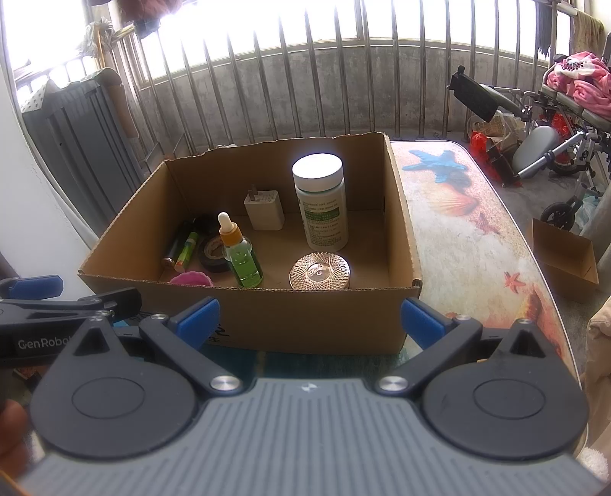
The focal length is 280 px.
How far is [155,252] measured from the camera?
37.4 cm

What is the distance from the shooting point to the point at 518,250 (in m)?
0.32

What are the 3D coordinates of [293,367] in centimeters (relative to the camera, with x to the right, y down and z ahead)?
(-1.6, 12.3, 26.7)

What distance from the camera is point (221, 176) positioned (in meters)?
0.40

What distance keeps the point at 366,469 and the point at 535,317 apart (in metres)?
0.34

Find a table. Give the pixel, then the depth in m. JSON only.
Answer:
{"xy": [470, 236], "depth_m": 0.353}

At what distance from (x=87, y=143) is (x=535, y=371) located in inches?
53.76

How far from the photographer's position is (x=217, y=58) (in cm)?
155.2

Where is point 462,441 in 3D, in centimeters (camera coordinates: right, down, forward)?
(3.0, 3.8, 3.9)

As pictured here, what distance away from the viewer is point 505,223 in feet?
1.18

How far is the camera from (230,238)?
0.31 m

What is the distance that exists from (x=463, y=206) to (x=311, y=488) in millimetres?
450

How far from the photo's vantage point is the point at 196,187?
41.7 centimetres

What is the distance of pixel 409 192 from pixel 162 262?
404 millimetres

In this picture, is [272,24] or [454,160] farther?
[272,24]

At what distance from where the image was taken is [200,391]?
2.38 inches

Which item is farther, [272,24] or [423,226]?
[272,24]

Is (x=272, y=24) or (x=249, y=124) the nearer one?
(x=272, y=24)
